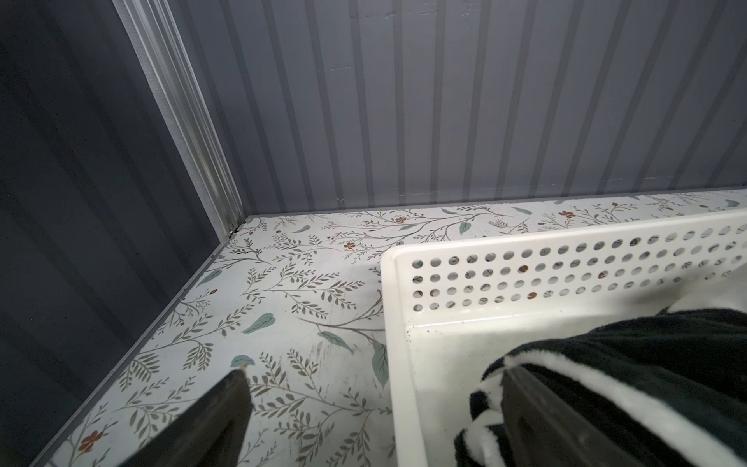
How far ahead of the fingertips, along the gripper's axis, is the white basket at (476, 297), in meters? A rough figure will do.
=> 0.11 meters
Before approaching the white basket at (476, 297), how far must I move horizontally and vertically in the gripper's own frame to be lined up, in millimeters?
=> 86 millimeters to the right, 55 millimeters down
